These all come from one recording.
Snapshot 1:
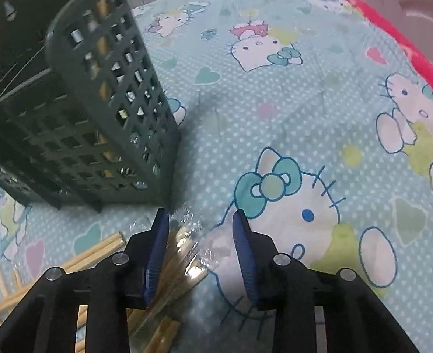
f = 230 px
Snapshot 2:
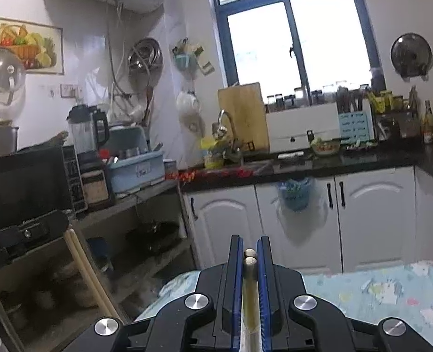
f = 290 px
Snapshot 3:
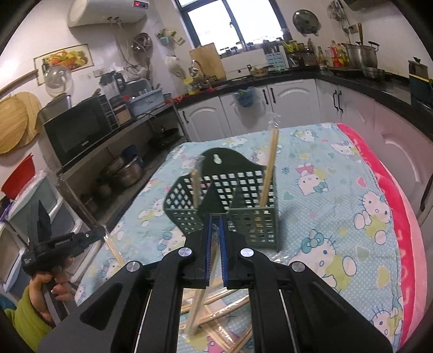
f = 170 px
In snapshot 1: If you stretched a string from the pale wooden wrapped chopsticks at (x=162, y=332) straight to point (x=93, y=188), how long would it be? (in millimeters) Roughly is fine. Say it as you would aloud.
ninety-four millimetres
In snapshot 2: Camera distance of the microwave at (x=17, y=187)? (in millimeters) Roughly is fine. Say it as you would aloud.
seven hundred sixty-six millimetres
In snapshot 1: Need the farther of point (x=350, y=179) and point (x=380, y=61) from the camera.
point (x=380, y=61)
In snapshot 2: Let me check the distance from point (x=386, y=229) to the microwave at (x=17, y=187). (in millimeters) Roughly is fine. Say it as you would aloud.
one thousand five hundred sixty-eight millimetres
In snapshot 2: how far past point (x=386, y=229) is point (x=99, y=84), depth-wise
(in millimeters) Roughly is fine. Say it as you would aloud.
three hundred fifty-two millimetres
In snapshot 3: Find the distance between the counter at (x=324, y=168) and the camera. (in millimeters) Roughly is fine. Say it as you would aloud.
three hundred forty-nine millimetres
